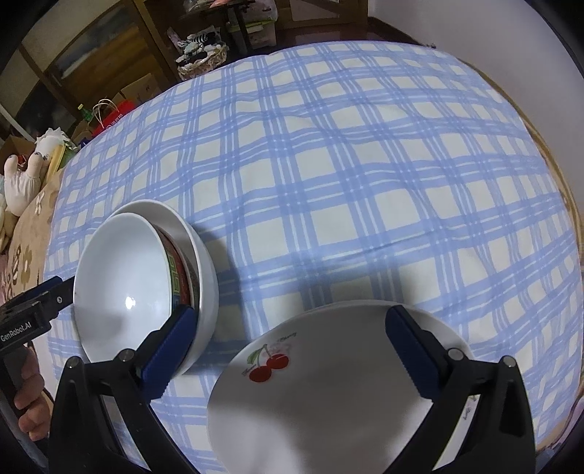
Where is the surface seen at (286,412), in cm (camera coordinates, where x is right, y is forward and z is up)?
(-0.4, 12.4, -11.9)

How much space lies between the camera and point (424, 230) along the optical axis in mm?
147

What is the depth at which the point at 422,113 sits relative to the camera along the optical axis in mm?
187

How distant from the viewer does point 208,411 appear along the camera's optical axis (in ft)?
0.342

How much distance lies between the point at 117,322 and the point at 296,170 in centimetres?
20.3

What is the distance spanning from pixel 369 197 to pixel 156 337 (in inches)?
6.44

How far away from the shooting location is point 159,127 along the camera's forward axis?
0.241 metres

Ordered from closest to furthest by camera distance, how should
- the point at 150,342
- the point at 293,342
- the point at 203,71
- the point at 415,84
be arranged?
1. the point at 150,342
2. the point at 293,342
3. the point at 415,84
4. the point at 203,71

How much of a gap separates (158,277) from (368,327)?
153 millimetres

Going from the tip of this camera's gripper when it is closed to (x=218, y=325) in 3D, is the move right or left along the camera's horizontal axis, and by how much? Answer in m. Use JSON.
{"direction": "left", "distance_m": 0.058}

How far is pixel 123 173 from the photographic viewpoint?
24.0 cm

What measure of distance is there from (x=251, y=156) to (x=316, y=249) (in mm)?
106

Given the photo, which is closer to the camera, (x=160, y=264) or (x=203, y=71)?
(x=160, y=264)

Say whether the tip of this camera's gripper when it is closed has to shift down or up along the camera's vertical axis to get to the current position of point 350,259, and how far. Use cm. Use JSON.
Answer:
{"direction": "up", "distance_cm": 2.4}

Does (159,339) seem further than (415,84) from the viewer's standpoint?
No

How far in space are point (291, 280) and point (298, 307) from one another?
19mm

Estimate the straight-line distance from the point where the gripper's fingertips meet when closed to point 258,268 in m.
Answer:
0.046

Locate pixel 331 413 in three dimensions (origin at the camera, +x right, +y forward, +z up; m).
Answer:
(0.028, 0.121, -0.120)

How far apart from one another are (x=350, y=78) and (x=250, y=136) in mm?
152

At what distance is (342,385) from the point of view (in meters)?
0.126

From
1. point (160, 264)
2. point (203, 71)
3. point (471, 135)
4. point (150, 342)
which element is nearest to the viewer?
point (150, 342)

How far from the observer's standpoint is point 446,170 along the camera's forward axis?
0.163 meters

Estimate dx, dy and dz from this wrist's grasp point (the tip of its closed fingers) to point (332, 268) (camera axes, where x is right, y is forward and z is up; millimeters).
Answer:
(28, 25, 18)

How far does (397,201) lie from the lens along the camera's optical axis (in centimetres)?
15.8

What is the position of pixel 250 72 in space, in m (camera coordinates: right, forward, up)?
(-0.060, 0.256, 0.249)

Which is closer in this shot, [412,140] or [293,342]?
[293,342]

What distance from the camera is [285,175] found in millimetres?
181
